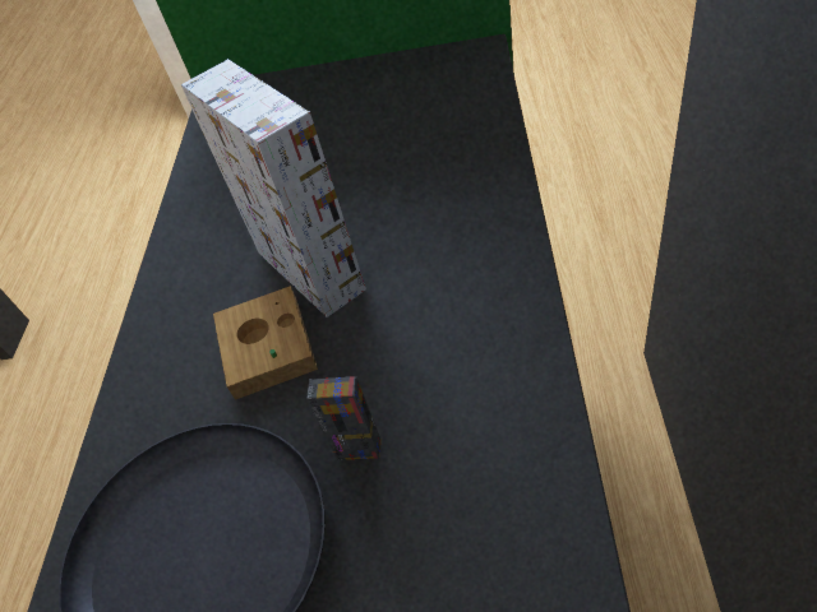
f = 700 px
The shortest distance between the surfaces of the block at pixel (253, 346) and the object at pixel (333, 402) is 93 mm.
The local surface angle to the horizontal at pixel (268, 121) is 0°.
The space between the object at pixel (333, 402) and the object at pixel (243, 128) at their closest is 159 mm.
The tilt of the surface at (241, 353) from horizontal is 0°.
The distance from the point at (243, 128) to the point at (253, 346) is 230 mm.
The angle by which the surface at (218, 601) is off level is 0°.
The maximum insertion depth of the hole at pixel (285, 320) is 9 mm.
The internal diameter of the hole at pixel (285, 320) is 19 mm.
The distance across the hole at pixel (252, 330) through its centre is 35 mm.
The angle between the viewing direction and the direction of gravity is 42°.
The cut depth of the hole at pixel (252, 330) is 18 mm.
